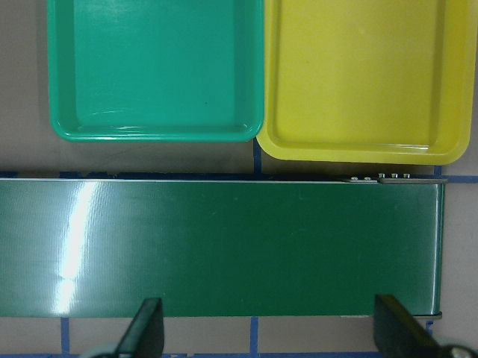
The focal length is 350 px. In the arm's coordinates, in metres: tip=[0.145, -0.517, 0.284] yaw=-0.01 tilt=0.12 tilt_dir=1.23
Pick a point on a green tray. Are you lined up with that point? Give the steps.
Green tray: at (145, 70)
Going straight down, the gripper lands at: (244, 232)
Offset right in the picture ≈ -0.115 m
Offset up in the picture ≈ 0.194 m
Picture right, in the arm's axes = (cos(yaw), sin(yaw)) = (cos(-0.01), sin(-0.01)) = (1.000, -0.010)
Picture up, in the arm's axes = (-sin(yaw), cos(yaw)) = (0.010, 1.000)
Move = offset right × picture right + offset up × picture up = -0.115 × (1.000, -0.010) + 0.194 × (0.010, 1.000) = (-0.113, 0.195) m
New position = tip + move = (0.145, -0.517) + (-0.113, 0.195) = (0.032, -0.322) m
Distance to move = √((-0.113)² + 0.195²) = 0.225 m
Lined up (within 0.02 m)? 0.225 ≥ 0.02, so no
